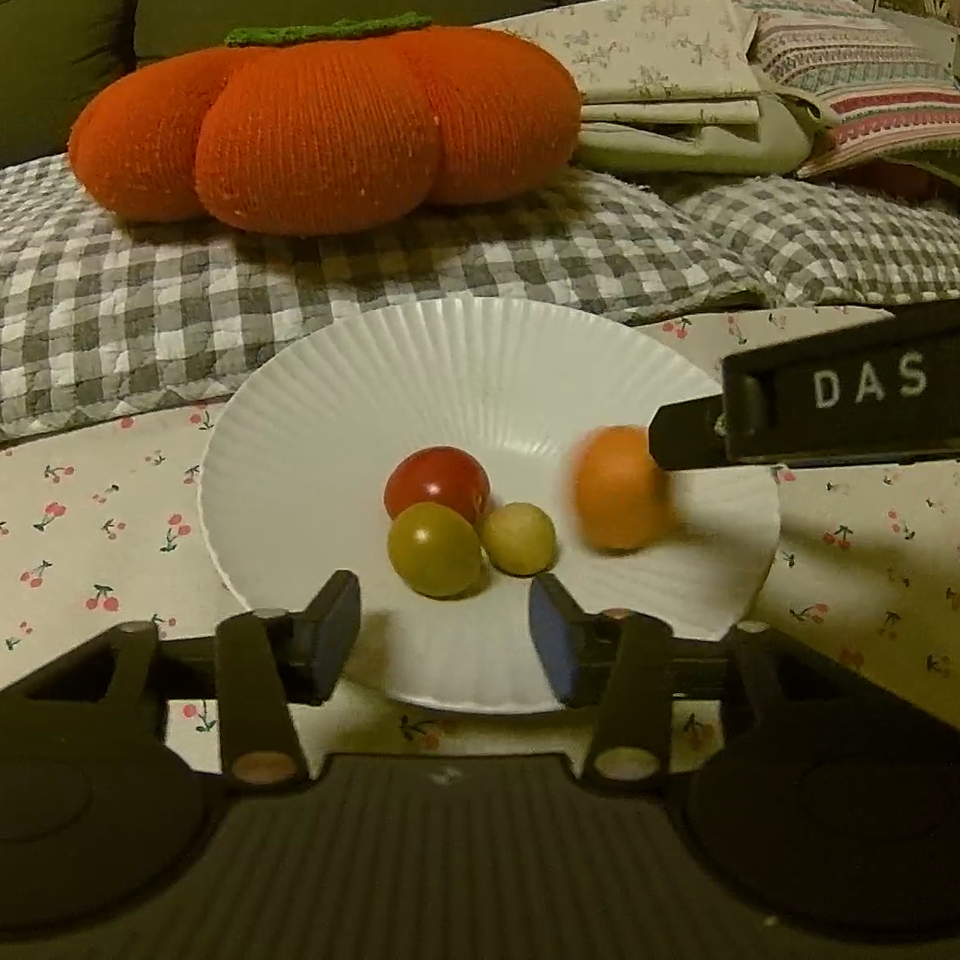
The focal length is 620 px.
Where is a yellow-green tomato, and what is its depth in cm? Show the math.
Position in the image: (432, 544)
Edges: (401, 513), (469, 588)
Size in the image = √((469 - 401)² + (588 - 513)²) = 101 px
Physical size ≈ 3.3 cm
Depth = focal length × physical size / size in the image = 620 × 3.3 / 101 = 20.3 cm
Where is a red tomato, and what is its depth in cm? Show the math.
Position in the image: (445, 477)
Edges: (388, 479), (489, 487)
Size in the image = √((489 - 388)² + (487 - 479)²) = 101 px
Physical size ≈ 3.7 cm
Depth = focal length × physical size / size in the image = 620 × 3.7 / 101 = 22.7 cm
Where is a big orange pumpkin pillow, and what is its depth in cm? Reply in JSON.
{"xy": [344, 126], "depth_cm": 27.0}
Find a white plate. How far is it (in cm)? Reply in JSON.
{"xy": [505, 380], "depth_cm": 28.2}
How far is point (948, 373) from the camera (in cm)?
6.0
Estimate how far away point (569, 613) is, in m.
0.114
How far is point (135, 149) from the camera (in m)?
0.272
